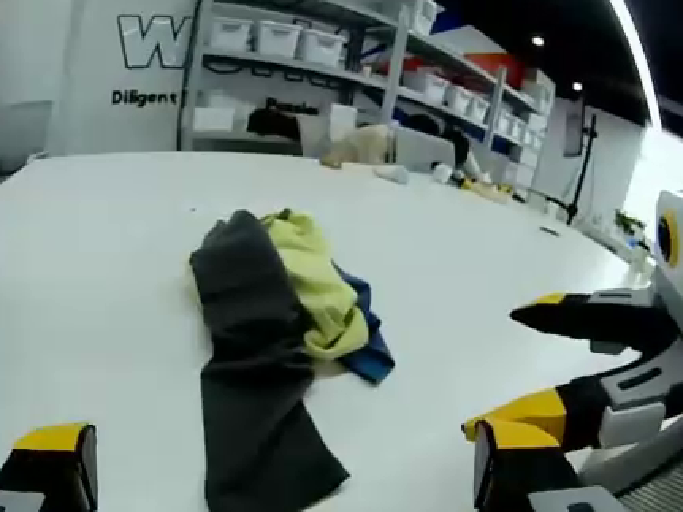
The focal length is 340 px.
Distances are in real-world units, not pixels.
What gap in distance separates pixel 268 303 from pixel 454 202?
1009 mm

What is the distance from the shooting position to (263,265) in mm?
299

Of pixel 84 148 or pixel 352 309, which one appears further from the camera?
pixel 84 148

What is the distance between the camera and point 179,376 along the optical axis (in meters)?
0.218

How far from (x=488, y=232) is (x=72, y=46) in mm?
2180

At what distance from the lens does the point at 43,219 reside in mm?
395

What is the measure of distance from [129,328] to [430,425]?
265 mm

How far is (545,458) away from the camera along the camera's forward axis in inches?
2.64

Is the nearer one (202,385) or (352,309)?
(202,385)

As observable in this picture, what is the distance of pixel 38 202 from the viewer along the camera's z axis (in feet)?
1.486

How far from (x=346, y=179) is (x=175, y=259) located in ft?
2.452

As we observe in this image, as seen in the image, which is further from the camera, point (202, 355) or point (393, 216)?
point (393, 216)

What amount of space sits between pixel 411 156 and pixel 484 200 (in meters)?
0.390

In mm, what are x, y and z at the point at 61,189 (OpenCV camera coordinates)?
(-604, -162, 538)

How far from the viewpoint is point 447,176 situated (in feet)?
4.985

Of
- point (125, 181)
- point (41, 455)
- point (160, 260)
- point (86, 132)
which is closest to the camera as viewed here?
point (41, 455)

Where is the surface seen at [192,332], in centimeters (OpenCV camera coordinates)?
(-12.8, 6.6, 26.7)

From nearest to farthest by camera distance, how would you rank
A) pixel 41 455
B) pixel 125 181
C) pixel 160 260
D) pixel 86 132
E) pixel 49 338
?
1. pixel 41 455
2. pixel 49 338
3. pixel 160 260
4. pixel 125 181
5. pixel 86 132

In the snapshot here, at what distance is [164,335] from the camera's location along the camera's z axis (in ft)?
0.831

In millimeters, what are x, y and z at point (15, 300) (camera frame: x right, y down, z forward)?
(-330, 40, 219)

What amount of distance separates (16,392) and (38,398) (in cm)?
2.4

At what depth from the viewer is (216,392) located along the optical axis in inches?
8.44

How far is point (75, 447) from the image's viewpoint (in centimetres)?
6.0
